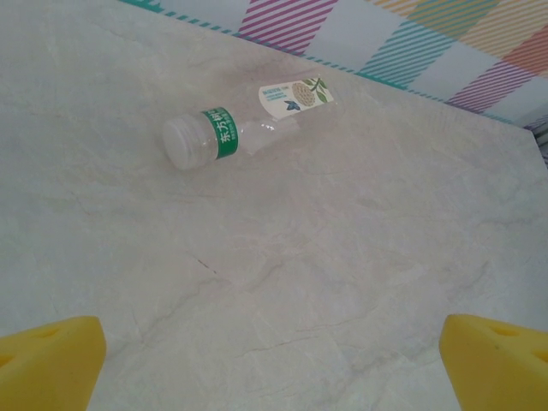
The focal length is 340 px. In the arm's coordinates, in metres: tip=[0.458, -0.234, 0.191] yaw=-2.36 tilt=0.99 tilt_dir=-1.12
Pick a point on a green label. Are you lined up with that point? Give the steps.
Green label: at (221, 120)
Spot straight below the gripper: (163, 357)
Error right in the image ≈ 0.013 m
Error up in the image ≈ 0.165 m
Image right, in the arm's axes = (cos(yaw), sin(yaw)) = (cos(-2.36), sin(-2.36)) = (-0.710, -0.704)
Image up, in the arm's axes = (-sin(yaw), cos(yaw)) = (0.704, -0.710)
Move = error right · image right + error up · image up = 0.013 · (-0.710, -0.704) + 0.165 · (0.704, -0.710) = (0.107, -0.126) m
Target = tip + move = (0.458, -0.234) + (0.107, -0.126) = (0.565, -0.360) m
Distance to move = √(0.107² + (-0.126)²) = 0.165 m
Lined up (within 0.02 m)? 0.165 ≥ 0.02, so no
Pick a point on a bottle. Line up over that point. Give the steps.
Bottle: at (267, 111)
Spot straight below the gripper: (163, 357)
Error right in the image ≈ 0.047 m
Error up in the image ≈ 0.178 m
Image right, in the arm's axes = (cos(yaw), sin(yaw)) = (cos(-2.36), sin(-2.36)) = (-0.710, -0.704)
Image up, in the arm's axes = (-sin(yaw), cos(yaw)) = (0.704, -0.710)
Move = error right · image right + error up · image up = 0.047 · (-0.710, -0.704) + 0.178 · (0.704, -0.710) = (0.092, -0.159) m
Target = tip + move = (0.458, -0.234) + (0.092, -0.159) = (0.550, -0.393) m
Distance to move = √(0.092² + (-0.159)²) = 0.184 m
Already lined up (within 0.02 m)? 0.184 ≥ 0.02, so no
